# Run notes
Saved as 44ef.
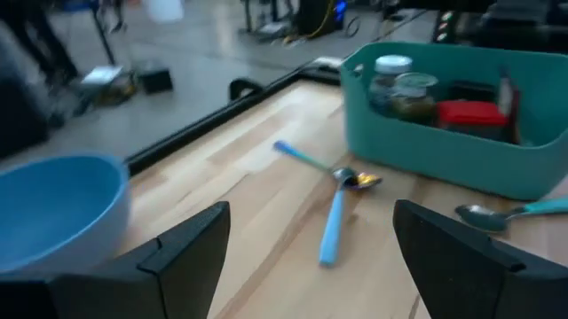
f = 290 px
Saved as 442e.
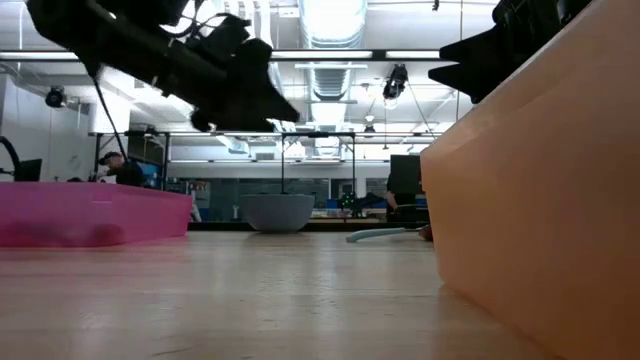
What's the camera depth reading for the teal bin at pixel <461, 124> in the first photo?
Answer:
32.0 centimeters
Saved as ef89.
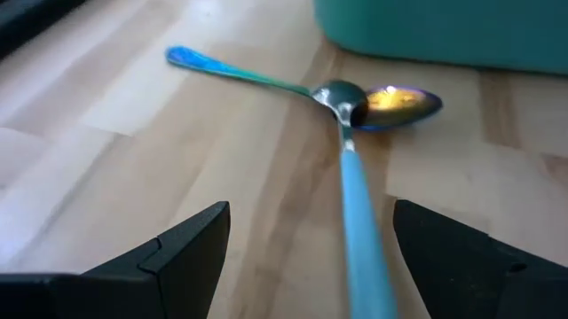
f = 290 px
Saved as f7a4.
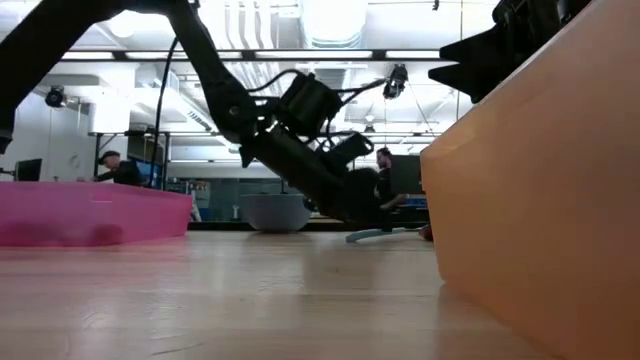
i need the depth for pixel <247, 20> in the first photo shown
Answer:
510.9 centimeters
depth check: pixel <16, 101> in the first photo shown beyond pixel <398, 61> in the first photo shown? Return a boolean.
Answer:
true
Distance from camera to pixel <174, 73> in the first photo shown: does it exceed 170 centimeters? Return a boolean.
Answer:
true
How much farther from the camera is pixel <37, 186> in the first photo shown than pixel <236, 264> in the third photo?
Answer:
17.4 centimeters
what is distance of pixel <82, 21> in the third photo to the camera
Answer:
23.9 centimeters
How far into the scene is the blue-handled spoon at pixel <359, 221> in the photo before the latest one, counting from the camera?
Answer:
11.3 centimeters
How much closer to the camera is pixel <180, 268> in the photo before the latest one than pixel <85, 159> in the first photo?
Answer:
22.7 centimeters
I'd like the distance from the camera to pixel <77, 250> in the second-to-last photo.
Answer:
12.1 centimeters
